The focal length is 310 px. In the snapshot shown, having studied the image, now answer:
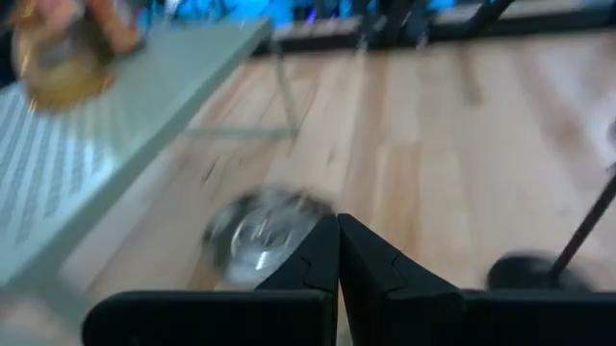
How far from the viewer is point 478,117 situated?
39.2cm

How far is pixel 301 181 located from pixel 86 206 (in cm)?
23.4

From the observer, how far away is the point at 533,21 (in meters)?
0.538

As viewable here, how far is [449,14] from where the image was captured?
23.93 inches

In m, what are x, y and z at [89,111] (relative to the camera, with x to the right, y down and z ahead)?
(-0.161, -0.047, 0.226)

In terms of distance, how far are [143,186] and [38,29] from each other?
0.686 feet

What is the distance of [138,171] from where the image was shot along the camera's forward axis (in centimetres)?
17.3

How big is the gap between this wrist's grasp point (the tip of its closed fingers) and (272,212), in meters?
0.108

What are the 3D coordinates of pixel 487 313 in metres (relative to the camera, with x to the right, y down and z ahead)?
(0.020, 0.016, 0.035)

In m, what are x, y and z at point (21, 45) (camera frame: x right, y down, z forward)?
(-0.218, -0.099, 0.234)

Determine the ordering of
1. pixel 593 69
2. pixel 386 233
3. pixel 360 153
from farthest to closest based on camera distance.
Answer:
1. pixel 593 69
2. pixel 360 153
3. pixel 386 233

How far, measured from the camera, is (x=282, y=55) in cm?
65.9

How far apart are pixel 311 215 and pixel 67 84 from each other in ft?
0.718

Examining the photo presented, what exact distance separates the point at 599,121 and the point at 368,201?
28.4 cm

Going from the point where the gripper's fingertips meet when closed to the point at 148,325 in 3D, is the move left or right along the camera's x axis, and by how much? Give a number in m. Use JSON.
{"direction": "left", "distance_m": 0.029}

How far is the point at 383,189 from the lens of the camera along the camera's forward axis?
32.8 centimetres

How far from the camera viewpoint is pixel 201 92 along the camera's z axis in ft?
0.738

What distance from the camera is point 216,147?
1.442 ft

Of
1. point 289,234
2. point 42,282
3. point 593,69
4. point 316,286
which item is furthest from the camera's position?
point 593,69

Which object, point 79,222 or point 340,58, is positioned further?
point 340,58

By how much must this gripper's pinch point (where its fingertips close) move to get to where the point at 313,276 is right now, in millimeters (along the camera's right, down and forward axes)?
(-9, 1, -46)

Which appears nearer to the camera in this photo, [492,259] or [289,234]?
[289,234]

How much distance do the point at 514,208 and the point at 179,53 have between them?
344 mm

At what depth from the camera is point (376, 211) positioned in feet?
1.009

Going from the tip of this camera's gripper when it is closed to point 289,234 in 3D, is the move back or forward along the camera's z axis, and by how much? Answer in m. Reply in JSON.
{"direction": "forward", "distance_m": 0.088}

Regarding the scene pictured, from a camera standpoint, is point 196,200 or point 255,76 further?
point 255,76

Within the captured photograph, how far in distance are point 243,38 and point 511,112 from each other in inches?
13.13
